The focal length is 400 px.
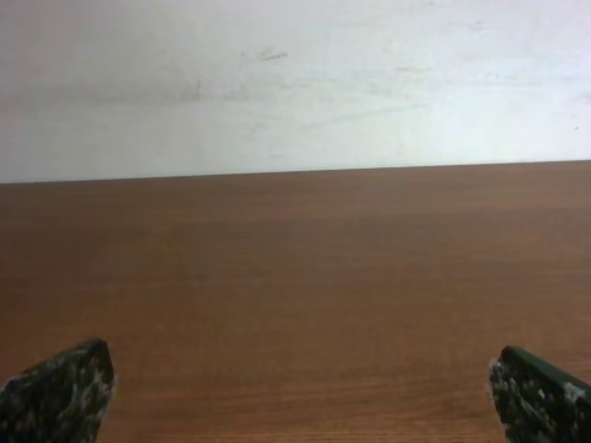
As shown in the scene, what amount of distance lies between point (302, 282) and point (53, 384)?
0.33 m

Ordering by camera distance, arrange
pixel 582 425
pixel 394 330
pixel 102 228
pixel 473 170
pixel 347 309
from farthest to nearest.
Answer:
pixel 473 170 → pixel 102 228 → pixel 347 309 → pixel 394 330 → pixel 582 425

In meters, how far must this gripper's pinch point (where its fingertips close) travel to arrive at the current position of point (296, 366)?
0.23

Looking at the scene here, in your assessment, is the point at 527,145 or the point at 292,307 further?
the point at 527,145

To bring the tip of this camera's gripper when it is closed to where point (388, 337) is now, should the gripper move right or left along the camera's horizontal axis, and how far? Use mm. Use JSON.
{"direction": "right", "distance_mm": 74}

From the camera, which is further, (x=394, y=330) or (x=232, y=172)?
(x=232, y=172)

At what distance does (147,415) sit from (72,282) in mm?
201

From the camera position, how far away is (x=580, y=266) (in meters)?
0.38

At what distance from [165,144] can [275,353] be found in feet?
1.37

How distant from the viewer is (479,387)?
27.7 centimetres

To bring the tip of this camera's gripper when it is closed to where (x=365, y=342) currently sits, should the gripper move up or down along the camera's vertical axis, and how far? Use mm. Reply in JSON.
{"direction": "down", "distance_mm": 64}

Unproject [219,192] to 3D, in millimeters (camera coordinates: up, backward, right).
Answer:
(42, -579, -108)

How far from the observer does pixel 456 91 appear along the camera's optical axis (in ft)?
1.85

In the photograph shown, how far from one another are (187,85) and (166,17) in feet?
0.29

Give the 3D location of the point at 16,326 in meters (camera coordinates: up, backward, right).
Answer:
(-0.094, -0.365, -0.250)

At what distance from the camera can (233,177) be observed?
0.62m

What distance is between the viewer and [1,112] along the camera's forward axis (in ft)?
1.98

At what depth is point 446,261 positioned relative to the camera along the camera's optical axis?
407mm

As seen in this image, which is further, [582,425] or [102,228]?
[102,228]

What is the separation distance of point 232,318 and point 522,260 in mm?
297

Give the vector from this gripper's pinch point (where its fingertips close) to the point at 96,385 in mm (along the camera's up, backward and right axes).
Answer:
(-2, 6, -47)

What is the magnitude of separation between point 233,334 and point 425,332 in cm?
16.0

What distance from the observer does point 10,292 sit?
1.341 ft

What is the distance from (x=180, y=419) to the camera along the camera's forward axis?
10.80 inches

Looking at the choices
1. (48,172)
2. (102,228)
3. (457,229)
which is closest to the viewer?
(457,229)

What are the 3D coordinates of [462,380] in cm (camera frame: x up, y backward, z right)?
(-11.6, -28.3, 12.1)

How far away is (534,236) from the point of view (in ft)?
1.42
